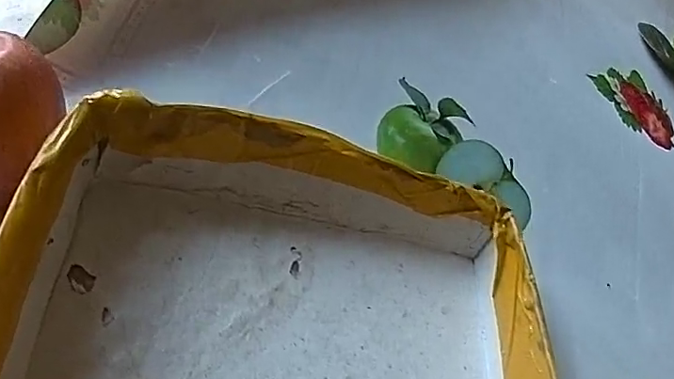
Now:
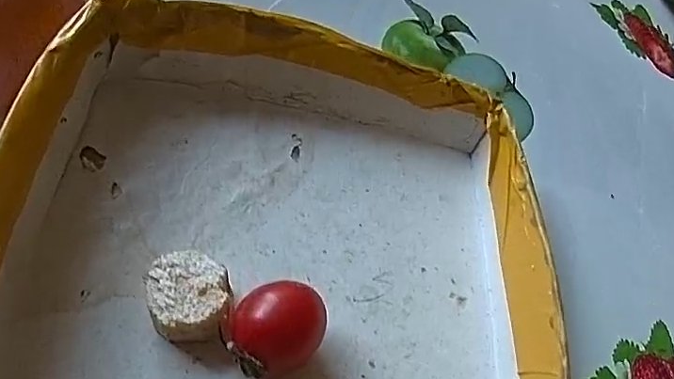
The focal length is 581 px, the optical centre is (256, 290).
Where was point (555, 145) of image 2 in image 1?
[553, 236]
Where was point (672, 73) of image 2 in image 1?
[667, 144]
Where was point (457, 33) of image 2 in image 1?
[453, 118]
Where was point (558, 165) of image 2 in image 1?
[555, 257]
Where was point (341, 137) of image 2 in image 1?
[338, 246]
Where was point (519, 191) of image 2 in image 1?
[526, 310]
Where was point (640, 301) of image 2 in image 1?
out of view
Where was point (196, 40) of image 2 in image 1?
[186, 146]
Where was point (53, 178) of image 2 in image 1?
[37, 305]
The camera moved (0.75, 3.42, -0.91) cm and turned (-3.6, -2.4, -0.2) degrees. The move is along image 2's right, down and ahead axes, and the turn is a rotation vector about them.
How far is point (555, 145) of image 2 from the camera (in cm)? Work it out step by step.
In image 1: (553, 236)
Lens distortion: too large to triangulate
Depth by eye ≈ 27.7 cm
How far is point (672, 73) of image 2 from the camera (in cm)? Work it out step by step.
In image 1: (667, 144)
Lens distortion: too large to triangulate
Depth by eye ≈ 31.5 cm
